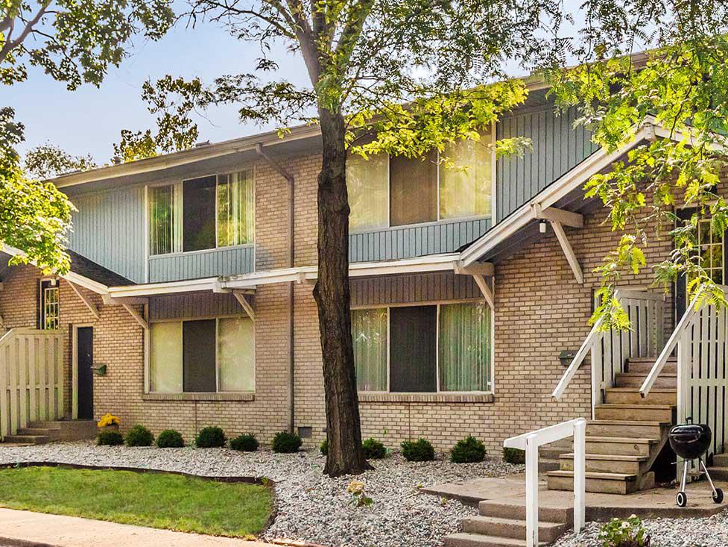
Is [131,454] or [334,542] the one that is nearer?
[334,542]

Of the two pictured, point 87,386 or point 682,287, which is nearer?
point 682,287

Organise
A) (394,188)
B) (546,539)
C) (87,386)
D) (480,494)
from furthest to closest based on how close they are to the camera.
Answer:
(87,386)
(394,188)
(480,494)
(546,539)

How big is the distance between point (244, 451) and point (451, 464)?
5099mm

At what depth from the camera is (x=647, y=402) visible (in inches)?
481

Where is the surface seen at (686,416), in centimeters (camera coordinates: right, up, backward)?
(398, -176, -1167)

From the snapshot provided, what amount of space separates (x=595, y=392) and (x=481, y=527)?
3123mm

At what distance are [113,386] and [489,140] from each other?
11283 mm

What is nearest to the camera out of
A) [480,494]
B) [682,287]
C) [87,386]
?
[480,494]

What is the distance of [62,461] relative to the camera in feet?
60.9

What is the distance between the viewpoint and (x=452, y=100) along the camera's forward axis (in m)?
14.1

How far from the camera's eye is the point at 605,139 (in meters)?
11.0

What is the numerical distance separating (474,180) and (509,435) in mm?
4466

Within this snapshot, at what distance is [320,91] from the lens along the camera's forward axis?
1247 cm

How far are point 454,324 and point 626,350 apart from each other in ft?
14.3

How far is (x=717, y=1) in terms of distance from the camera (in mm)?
9533

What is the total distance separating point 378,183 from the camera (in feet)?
61.7

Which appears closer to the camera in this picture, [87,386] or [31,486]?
[31,486]

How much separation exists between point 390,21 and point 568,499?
562 centimetres

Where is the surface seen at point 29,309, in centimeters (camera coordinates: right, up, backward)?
(-804, -95, -2648)

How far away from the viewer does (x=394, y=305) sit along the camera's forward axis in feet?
60.4

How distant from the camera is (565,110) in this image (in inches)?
619

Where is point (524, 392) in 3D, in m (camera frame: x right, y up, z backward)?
(2.64, -1.95, -15.95)
